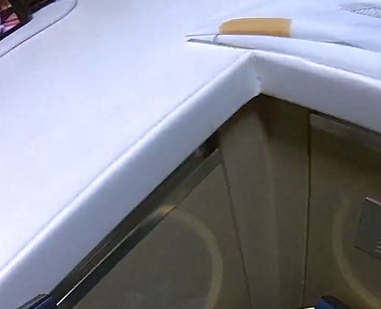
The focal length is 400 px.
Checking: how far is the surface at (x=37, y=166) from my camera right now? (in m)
0.261
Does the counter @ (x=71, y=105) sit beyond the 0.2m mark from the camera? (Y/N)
Y
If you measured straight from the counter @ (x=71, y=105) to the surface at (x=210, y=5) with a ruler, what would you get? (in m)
0.193
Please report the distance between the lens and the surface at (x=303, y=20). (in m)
0.294
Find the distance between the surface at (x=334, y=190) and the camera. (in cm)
36.9
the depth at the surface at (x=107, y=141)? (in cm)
26.2
